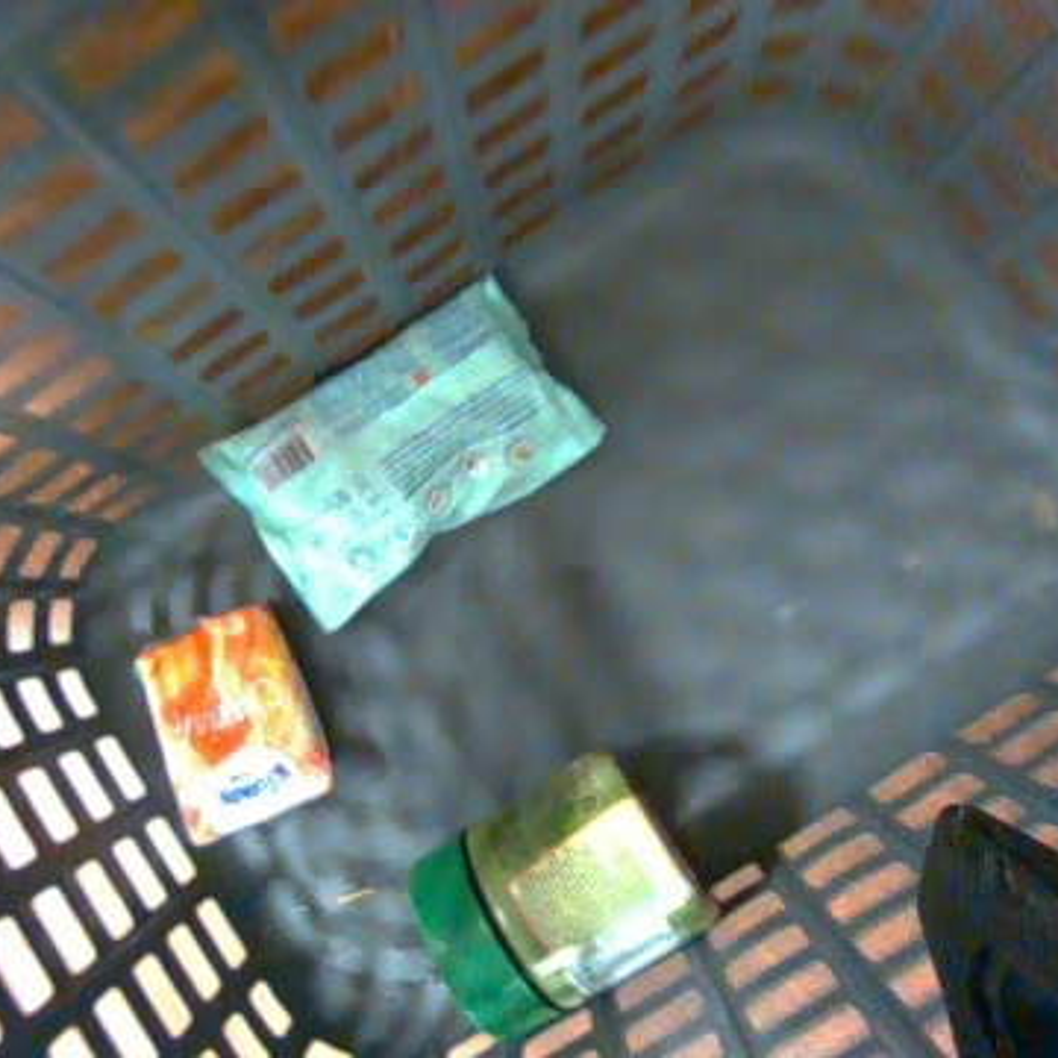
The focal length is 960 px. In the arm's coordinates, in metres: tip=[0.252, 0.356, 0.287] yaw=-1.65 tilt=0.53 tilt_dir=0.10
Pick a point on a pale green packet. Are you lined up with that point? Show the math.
Pale green packet: pixel (445, 427)
Spot straight below the gripper: (529, 669)
Offset right in the image ~ -0.029 m
Offset up in the image ~ 0.087 m
Image right, in the arm's axes = (cos(yaw), sin(yaw)) = (cos(-1.65), sin(-1.65)) = (-0.079, -0.997)
Image up, in the arm's axes = (-sin(yaw), cos(yaw)) = (0.997, -0.079)
Move = offset right * image right + offset up * image up = -0.029 * (-0.079, -0.997) + 0.087 * (0.997, -0.079) = (0.089, 0.022) m
Goal = tip + move = (0.252, 0.356) + (0.089, 0.022) = (0.341, 0.378) m
Length of the move = sqrt(0.089**2 + 0.022**2) = 0.092 m
Lined up (within 0.02 m)? 0.092 >= 0.02, so no
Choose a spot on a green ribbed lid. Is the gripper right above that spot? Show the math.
Green ribbed lid: pixel (477, 971)
Spot straight below the gripper: (529, 669)
Offset right in the image ~ -0.014 m
Offset up in the image ~ -0.089 m
Image right, in the arm's axes = (cos(yaw), sin(yaw)) = (cos(-1.65), sin(-1.65)) = (-0.079, -0.997)
Image up, in the arm's axes = (-sin(yaw), cos(yaw)) = (0.997, -0.079)
Move = offset right * image right + offset up * image up = -0.014 * (-0.079, -0.997) + (-0.089) * (0.997, -0.079) = (-0.088, 0.021) m
Goal = tip + move = (0.252, 0.356) + (-0.088, 0.021) = (0.164, 0.377) m
Length of the move = sqrt((-0.088)**2 + 0.021**2) = 0.090 m
Lined up (within 0.02 m)? 0.090 >= 0.02, so no
